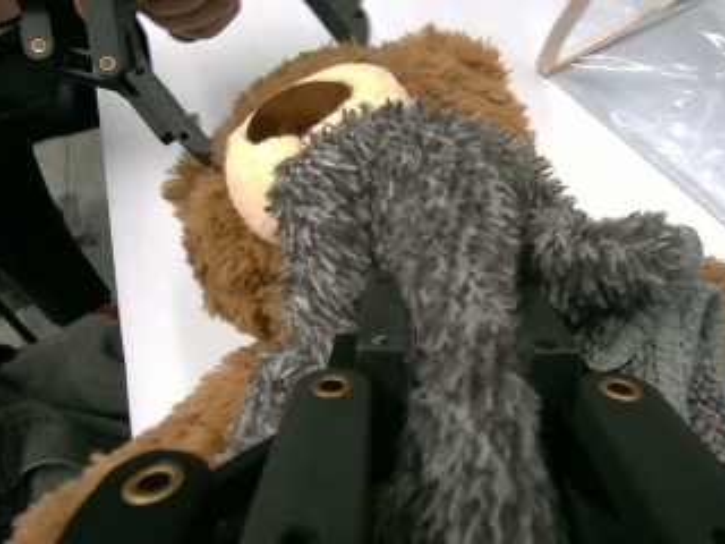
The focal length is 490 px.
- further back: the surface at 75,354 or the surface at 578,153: The surface at 75,354.
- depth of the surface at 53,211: 18.1in.
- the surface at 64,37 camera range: 7.0in.
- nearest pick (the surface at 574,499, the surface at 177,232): The surface at 574,499.
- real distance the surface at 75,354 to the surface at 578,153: 14.0in.
